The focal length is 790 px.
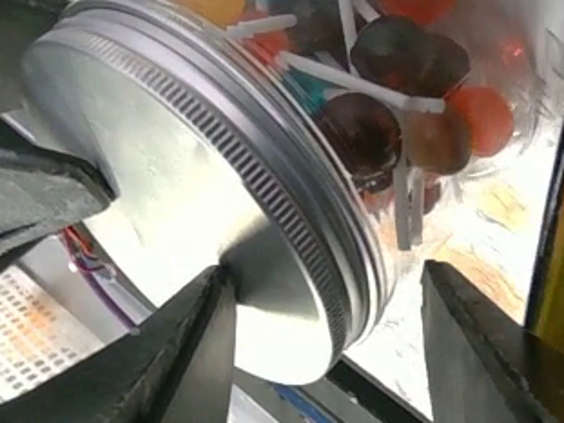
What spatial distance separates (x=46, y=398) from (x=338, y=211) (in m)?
0.05

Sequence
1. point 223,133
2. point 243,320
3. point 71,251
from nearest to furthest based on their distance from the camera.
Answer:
1. point 223,133
2. point 243,320
3. point 71,251

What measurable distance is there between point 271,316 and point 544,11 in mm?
74

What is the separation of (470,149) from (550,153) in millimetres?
31

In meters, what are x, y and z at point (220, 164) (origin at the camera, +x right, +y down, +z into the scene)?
(-0.009, -0.007, 0.119)

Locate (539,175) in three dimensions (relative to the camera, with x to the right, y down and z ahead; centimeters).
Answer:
(5.7, -0.8, 17.0)

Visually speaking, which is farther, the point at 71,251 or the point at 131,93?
the point at 71,251

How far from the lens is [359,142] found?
127mm

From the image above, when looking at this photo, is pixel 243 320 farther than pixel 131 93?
Yes

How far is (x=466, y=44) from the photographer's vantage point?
0.14 metres

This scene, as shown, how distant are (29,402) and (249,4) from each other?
7.5 centimetres

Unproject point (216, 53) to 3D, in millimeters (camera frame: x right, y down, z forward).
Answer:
(-10, -24, 122)

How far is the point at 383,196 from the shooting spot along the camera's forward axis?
0.13 meters

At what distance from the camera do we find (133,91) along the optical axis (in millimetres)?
124

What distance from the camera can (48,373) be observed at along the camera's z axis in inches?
28.60

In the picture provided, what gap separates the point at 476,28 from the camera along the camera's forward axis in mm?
142

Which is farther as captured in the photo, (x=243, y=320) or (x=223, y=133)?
(x=243, y=320)

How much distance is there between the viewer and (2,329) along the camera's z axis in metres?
0.74

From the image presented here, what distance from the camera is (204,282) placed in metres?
0.13

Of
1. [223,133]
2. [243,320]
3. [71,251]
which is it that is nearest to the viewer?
[223,133]

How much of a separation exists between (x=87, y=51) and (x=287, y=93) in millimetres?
33

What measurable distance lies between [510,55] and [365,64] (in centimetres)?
3.5

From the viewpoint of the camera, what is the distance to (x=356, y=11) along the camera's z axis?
0.13m
